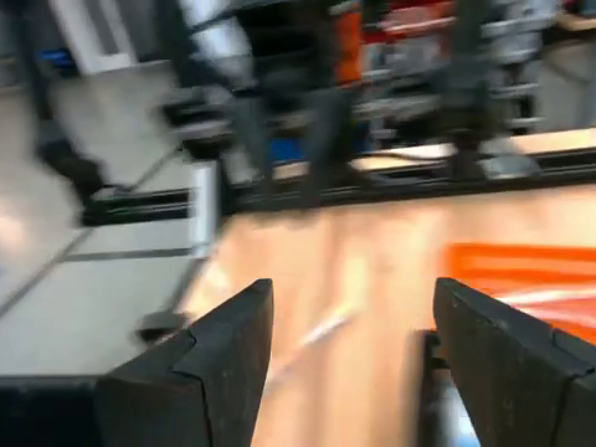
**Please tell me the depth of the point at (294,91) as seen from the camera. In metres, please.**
0.253 metres

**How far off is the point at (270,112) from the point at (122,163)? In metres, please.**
3.511 metres

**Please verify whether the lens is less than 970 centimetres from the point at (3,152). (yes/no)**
yes

